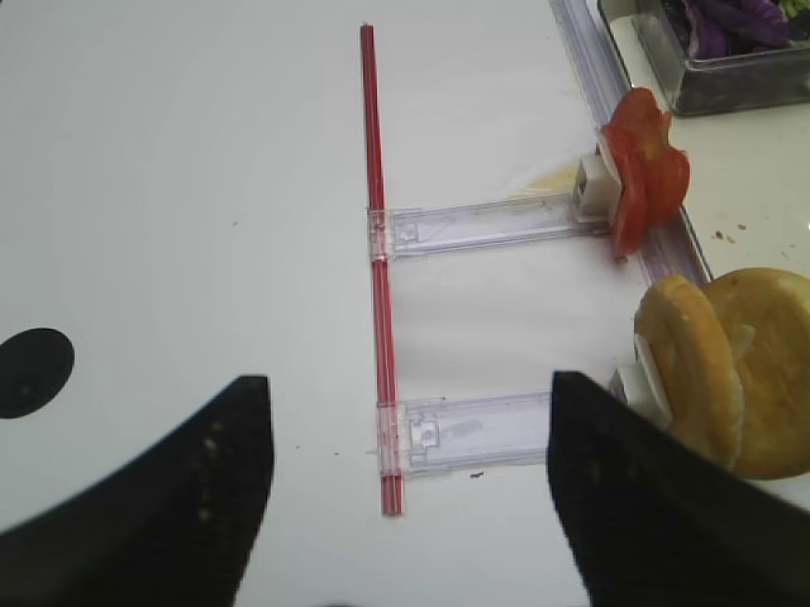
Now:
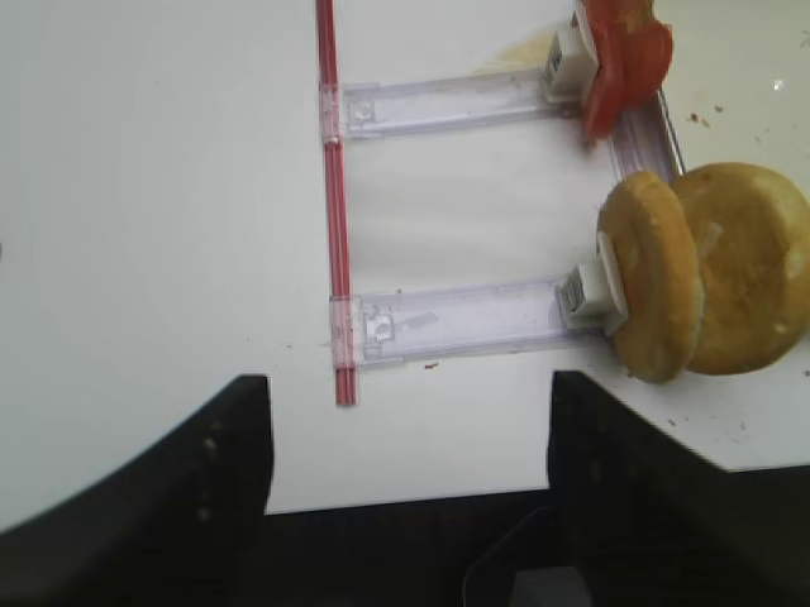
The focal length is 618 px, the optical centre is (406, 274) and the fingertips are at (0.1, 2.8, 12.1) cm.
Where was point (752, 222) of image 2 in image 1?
[781, 321]
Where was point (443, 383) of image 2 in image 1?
[488, 493]
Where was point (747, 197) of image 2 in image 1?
[774, 298]
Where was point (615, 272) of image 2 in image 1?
[655, 373]
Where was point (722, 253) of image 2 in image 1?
[757, 353]
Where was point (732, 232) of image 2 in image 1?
[764, 332]
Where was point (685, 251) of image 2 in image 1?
[719, 343]
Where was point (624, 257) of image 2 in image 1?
[662, 358]
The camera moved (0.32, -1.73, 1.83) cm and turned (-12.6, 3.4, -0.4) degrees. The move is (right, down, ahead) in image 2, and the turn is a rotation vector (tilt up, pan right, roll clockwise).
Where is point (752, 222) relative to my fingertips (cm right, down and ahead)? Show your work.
Match in image 1: (781, 321)
Lens distortion: small
With the camera's turn undone = (781, 321) rotated by (12.6, -3.4, 0.4) degrees = (735, 187)
Shift in y = 187 - 222 = -35 px
Pixels from centre = 187 - 274 = -87 px
Depth = (focal length * move down - pixels from centre * move ahead) / shift = (618 * (-1.73) - (-87) * 1.83) / (-35) = (-1069.14 - (-159.21)) / (-35) = -909.93 / (-35) = 26.0 cm
Right of the camera: about 14.4 cm
Down from the camera: about -2.2 cm
Offset = (right, down, depth) - fingertips = (14.4, -2.2, 26.0) - (0.1, 2.8, 12.1) = (14.3, -5.0, 13.9) cm
Between the fingers? no
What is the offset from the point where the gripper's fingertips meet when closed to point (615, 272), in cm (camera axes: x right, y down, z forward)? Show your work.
Match in image 1: (655, 373)
Lens distortion: small
With the camera's turn undone = (655, 373) rotated by (12.6, -3.4, 0.4) degrees = (611, 237)
Shift in y = 237 - 272 = -35 px
Pixels from centre = 237 - 274 = -37 px
Depth = (focal length * move down - pixels from centre * move ahead) / shift = (618 * (-1.73) - (-37) * 1.83) / (-35) = (-1069.14 - (-67.71)) / (-35) = -1001.43 / (-35) = 28.6 cm
Right of the camera = (x - centre x) * depth / focal length = (615 - 406) * 28.6 / 618 = 9.7 cm
Down from the camera = (y - centre y) * depth / focal length = (272 - 274) * 28.6 / 618 = -0.1 cm
Offset = (right, down, depth) - fingertips = (9.7, -0.1, 28.6) - (0.1, 2.8, 12.1) = (9.6, -2.9, 16.5) cm
Between the fingers? no
